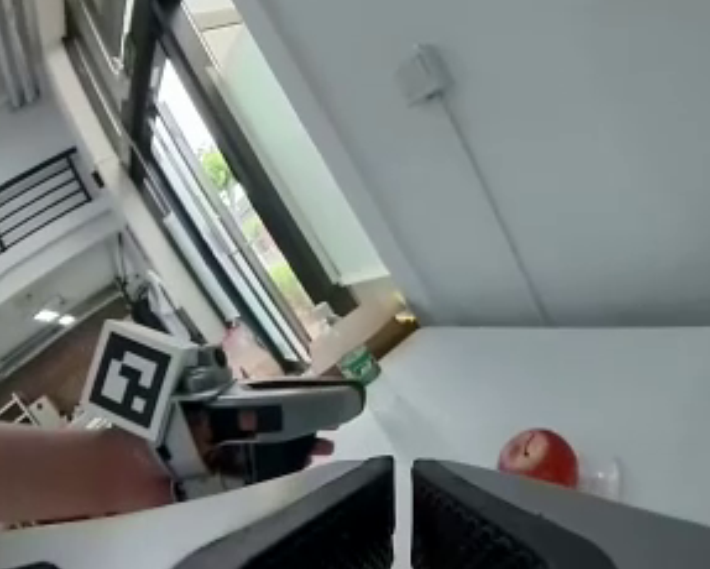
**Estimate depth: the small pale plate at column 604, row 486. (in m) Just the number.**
0.29

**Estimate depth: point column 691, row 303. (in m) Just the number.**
0.46

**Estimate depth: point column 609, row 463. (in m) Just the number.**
0.31

